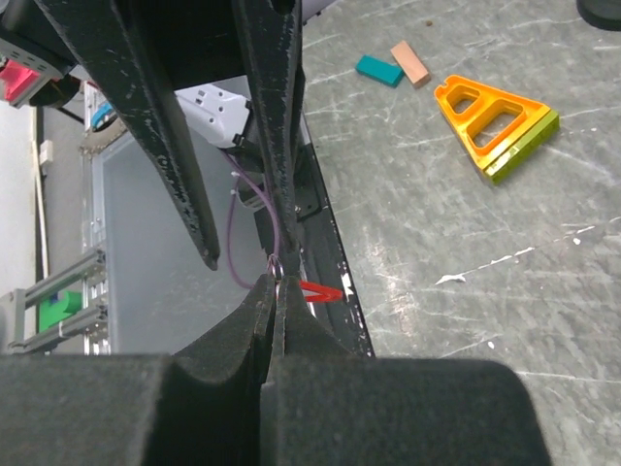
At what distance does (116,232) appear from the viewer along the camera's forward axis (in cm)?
86.0

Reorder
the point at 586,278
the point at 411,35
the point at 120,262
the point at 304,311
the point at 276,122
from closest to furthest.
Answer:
the point at 304,311 → the point at 276,122 → the point at 586,278 → the point at 411,35 → the point at 120,262

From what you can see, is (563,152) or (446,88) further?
(446,88)

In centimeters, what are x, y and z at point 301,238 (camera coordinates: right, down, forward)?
(-1.5, 0.8, 62.8)

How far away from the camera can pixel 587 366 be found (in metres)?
0.425

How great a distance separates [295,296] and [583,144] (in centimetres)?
48.6

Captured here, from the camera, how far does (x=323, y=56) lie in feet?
2.294

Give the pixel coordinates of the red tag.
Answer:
[321, 289]

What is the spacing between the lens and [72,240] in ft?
7.597

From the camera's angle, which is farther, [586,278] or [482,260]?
[482,260]

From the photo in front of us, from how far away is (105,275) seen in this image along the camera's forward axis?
0.835 meters

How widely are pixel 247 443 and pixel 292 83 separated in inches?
3.97

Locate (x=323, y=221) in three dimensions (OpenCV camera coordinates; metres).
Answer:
(0.018, -0.016, 0.616)

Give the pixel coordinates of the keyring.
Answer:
[274, 265]

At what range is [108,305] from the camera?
812 millimetres

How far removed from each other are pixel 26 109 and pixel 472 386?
3.582 m

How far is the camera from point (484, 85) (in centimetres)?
51.4

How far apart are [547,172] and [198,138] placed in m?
0.585

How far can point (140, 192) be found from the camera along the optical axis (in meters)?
0.853
